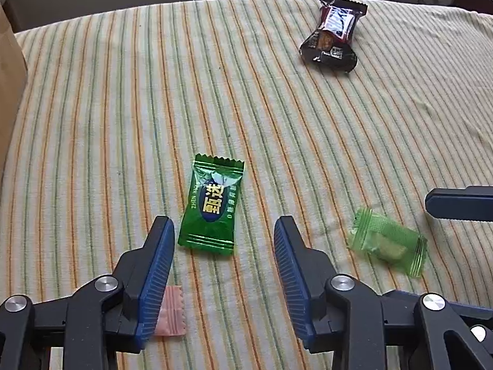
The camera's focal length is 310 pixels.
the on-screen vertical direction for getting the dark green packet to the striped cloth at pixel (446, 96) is up
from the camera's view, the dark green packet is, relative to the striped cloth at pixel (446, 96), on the left.
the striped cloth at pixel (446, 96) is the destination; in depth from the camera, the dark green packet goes farther
